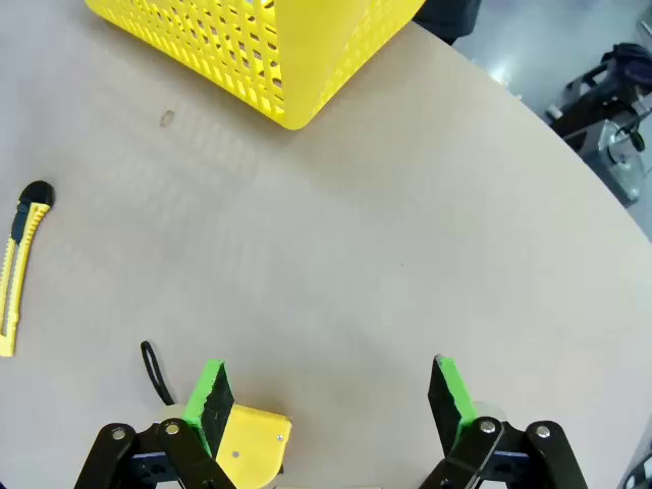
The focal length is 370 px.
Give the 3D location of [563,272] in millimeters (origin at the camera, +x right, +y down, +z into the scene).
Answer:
(218, 19, 289)

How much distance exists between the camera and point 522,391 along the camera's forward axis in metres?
0.26

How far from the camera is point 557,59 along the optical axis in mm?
1666

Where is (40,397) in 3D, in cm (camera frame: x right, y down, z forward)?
(-22.3, 11.4, 20.9)

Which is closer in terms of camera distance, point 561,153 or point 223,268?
point 223,268

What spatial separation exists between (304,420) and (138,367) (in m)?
0.12

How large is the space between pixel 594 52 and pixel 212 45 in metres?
2.78

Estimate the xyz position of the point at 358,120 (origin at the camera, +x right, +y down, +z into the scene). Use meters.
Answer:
(0.026, -0.107, 0.287)

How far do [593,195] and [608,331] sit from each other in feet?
0.47

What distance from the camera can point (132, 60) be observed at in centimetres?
27.2

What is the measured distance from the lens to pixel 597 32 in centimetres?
185.4

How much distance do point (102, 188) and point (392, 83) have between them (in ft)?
0.85

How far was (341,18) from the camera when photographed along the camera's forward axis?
0.13 metres

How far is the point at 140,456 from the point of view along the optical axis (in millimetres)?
80

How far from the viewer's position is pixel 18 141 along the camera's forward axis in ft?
0.80

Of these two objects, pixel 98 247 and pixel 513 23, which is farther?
pixel 513 23

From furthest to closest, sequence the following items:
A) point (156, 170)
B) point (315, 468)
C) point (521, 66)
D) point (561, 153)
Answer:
point (521, 66) > point (561, 153) > point (156, 170) > point (315, 468)

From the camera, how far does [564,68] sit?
166.1cm

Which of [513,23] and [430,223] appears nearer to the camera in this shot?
[430,223]

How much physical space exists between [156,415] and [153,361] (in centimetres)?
4.0

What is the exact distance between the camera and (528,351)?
270 millimetres

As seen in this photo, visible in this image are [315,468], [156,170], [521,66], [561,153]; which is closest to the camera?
[315,468]

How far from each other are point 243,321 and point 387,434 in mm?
132
